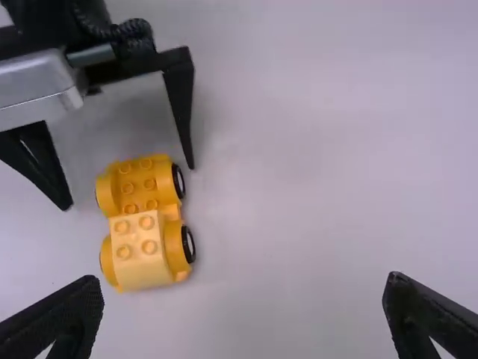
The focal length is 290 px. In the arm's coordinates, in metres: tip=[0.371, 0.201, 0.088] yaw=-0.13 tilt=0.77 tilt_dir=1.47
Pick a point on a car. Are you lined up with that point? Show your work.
Car: pixel (146, 176)
Where the gripper would land, going straight down: (247, 284)
Gap right in the picture ≈ -0.069 m
Gap up in the picture ≈ 0.073 m
Picture right, in the arm's axes = (cos(yaw), sin(yaw)) = (cos(-0.13), sin(-0.13)) = (0.992, -0.130)
Picture up, in the arm's axes = (-sin(yaw), cos(yaw)) = (0.130, 0.992)
Move = gap right × picture right + gap up × picture up = -0.069 × (0.992, -0.130) + 0.073 × (0.130, 0.992) = (-0.059, 0.081) m
Goal = tip + move = (0.371, 0.201) + (-0.059, 0.081) = (0.312, 0.282) m
Distance to move = √((-0.059)² + 0.081²) = 0.100 m
Lined up (within 0.02 m)? 0.100 ≥ 0.02, so no
